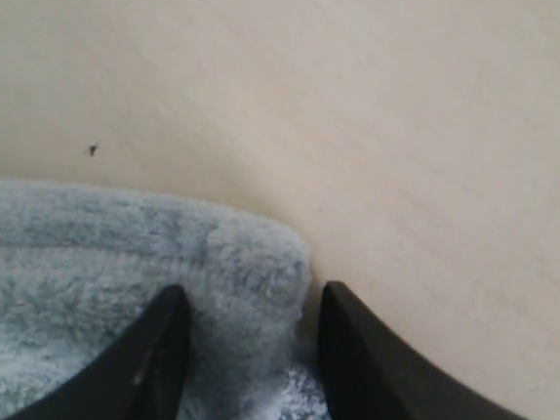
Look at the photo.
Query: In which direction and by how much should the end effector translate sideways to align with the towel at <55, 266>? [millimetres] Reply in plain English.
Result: The TCP must translate sideways to align with the towel at <55, 266>, by 45 millimetres left.
